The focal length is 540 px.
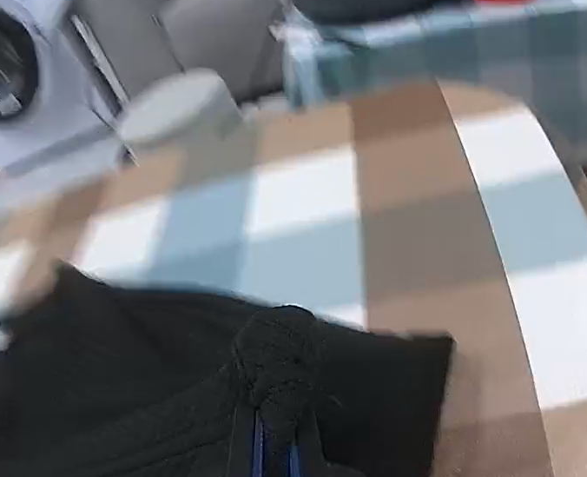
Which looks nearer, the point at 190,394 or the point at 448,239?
the point at 190,394

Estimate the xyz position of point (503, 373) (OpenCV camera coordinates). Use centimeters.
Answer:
(8.2, 5.0, 18.9)

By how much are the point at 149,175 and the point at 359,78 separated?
42.8 centimetres

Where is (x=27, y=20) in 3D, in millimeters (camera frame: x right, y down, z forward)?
(-930, -804, 1608)

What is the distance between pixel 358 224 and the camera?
0.28m

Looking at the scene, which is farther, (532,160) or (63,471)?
(532,160)

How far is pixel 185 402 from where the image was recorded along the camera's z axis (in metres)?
0.20

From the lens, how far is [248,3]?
53.39 inches

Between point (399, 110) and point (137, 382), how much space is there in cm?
24.5

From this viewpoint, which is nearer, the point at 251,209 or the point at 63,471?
the point at 63,471

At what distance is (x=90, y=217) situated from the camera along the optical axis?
389 millimetres

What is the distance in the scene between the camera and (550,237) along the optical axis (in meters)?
0.23

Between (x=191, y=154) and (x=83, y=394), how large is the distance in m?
0.22

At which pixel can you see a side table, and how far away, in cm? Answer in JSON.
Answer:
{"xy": [471, 43], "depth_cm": 68.2}

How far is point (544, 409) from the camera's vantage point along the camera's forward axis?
0.563 feet

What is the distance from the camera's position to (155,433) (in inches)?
7.82

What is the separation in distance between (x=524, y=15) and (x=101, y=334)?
678mm

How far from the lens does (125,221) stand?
366 millimetres
